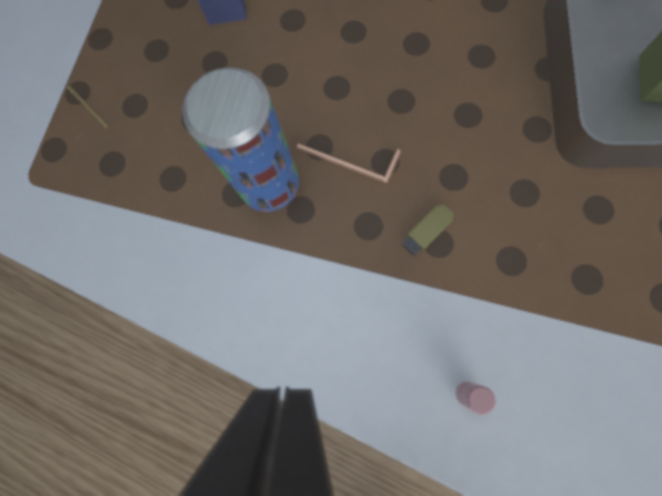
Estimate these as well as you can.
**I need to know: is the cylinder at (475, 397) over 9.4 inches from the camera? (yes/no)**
yes

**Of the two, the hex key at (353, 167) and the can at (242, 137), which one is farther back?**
hex key

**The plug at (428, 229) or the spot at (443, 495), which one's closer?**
plug at (428, 229)

